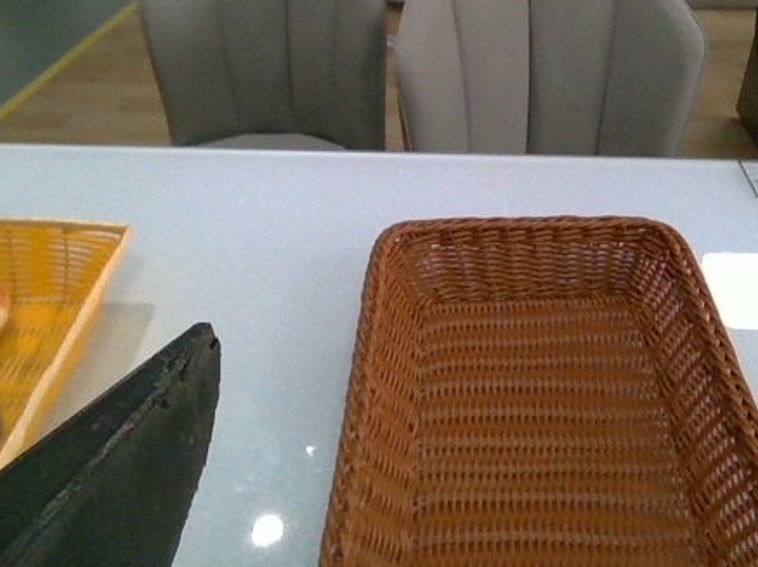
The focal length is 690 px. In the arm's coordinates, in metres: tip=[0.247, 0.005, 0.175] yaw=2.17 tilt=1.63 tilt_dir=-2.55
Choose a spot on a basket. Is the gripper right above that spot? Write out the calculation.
Basket: pixel (554, 432)
Going straight down, the gripper lands: below the image
Gap right in the image: about 0.058 m
Gap up in the image: about 0.271 m
Image right, in the arm's axes = (cos(yaw), sin(yaw)) = (cos(2.17), sin(2.17)) = (-0.564, 0.826)
Image up, in the arm's axes = (-sin(yaw), cos(yaw)) = (-0.826, -0.564)
Move = gap right * image right + gap up * image up = 0.058 * (-0.564, 0.826) + 0.271 * (-0.826, -0.564) = (-0.257, -0.105) m
New position = tip + move = (0.247, 0.005) + (-0.257, -0.105) = (-0.010, -0.100) m
Distance to move = sqrt((-0.257)^2 + (-0.105)^2) = 0.278 m
Lined up (within 0.02 m)? 0.278 >= 0.02, so no
